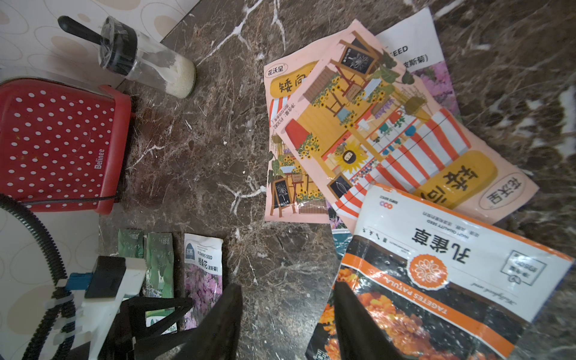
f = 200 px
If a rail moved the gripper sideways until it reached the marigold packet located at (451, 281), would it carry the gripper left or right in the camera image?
right
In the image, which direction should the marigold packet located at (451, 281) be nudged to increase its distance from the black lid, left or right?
right
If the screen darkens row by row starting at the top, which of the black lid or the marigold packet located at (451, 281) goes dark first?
the black lid
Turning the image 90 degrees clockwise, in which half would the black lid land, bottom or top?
top
